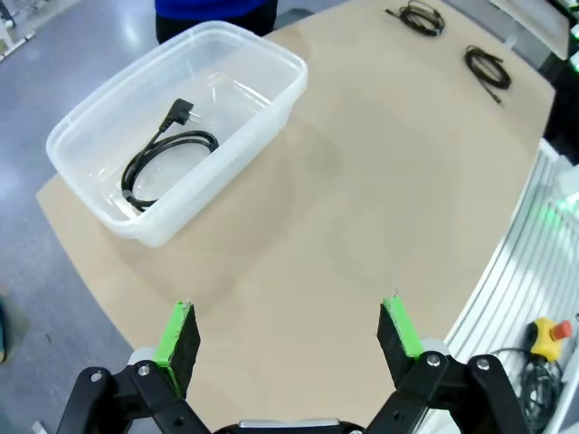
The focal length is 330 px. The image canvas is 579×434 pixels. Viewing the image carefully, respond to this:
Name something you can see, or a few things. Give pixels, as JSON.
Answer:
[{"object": "clear plastic bin", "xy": [271, 99]}]

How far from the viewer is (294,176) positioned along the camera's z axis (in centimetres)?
47.4

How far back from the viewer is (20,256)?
121.5 cm

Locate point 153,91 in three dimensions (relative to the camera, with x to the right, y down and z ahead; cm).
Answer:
(-20.7, -20.0, 44.6)

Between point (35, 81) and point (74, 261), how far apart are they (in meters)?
2.233

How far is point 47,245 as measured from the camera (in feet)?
4.120

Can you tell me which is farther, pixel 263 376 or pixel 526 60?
pixel 526 60

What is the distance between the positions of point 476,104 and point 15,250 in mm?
1912

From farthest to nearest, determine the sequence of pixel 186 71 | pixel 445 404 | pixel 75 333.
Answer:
pixel 75 333 > pixel 186 71 > pixel 445 404

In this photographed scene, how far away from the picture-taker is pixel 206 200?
42.3 centimetres

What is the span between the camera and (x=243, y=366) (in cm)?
36.3

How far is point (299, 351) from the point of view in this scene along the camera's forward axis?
0.378 meters

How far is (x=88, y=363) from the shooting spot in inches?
42.51

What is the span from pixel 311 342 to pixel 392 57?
0.590 m

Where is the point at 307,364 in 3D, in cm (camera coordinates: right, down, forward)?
(2.2, 17.2, 37.2)

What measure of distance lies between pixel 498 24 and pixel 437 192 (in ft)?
10.617

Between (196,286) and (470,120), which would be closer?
(196,286)

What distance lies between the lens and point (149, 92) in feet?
1.450
